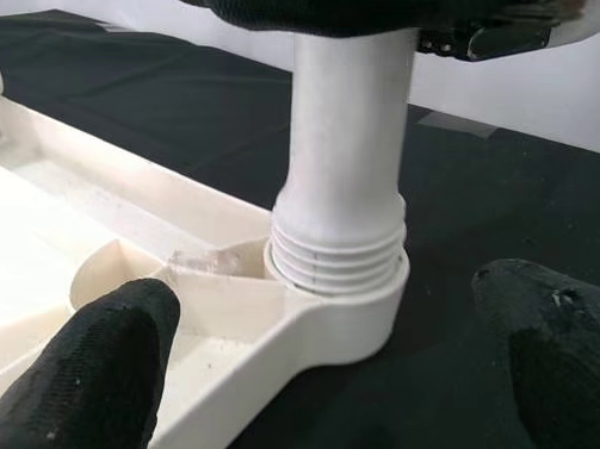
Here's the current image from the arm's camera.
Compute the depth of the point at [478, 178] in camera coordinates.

Around 12.5 in

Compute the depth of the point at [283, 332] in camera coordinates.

Around 6.3 in

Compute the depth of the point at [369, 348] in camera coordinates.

Around 7.3 in

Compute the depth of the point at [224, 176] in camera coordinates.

Around 12.2 in

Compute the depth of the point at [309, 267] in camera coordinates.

Around 6.7 in

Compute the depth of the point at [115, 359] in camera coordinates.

Around 2.8 in

